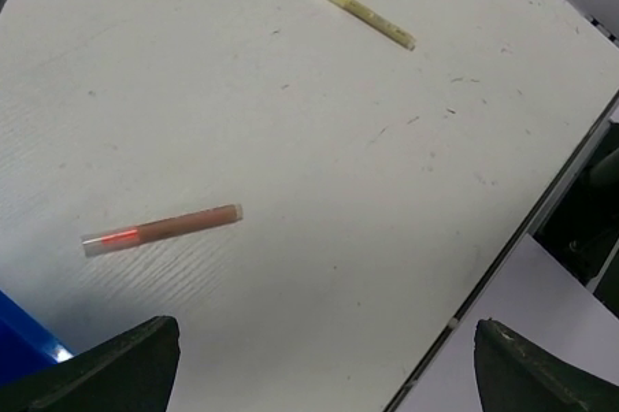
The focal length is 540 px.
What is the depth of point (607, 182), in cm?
51.2
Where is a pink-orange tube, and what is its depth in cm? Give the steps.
Position in the image: (163, 227)
Edge pixels: (84, 248), (241, 211)
Size in pixels = sqrt((241 - 84)^2 + (248 - 211)^2) = 161 px
Actual size ≈ 11.9 cm
Distance from the camera = focal length * actual size / size in pixels = 540 * 11.9 / 161 = 39.9 cm
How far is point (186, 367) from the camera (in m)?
0.380
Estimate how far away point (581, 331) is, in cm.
49.1
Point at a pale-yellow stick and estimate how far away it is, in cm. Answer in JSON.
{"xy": [363, 13], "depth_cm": 54.2}
